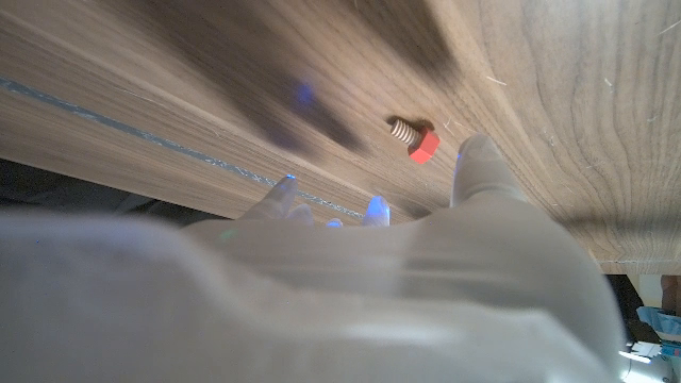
Estimate the camera's range to the tan threaded shank at (x=414, y=137). Use cm. Roughly is fine. Return JSON.
Answer: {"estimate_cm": 18}
For this image, determine the depth of the spot at (x=429, y=48). Use cm. Roughly is fine. Return JSON.
Answer: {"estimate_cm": 12}
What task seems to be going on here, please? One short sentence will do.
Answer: The gripper seems to be reaching for a small item on the wooden surface.
From where this photo was taken, how far away is the spot at (x=394, y=148) in cm? Roughly is fine. Return JSON.
Answer: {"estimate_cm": 21}
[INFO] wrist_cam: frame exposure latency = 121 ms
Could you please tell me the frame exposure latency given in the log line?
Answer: 121 ms
Work out how far the spot at (x=325, y=176) is from the camera's viewpoint. Use cm. Roughly is fine. Return JSON.
Answer: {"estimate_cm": 28}
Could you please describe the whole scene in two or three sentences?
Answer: A bolt with a red hexagonal head and a pale threaded shank lies on a wood-grain surface. A whitish gripper with finger-like tips fills the lower part of the view, with bluish light on some of the tips. A dark area shows beyond the surface on the left, and a few blurry items are visible at the lower right.
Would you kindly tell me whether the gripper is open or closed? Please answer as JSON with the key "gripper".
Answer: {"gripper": "open"}
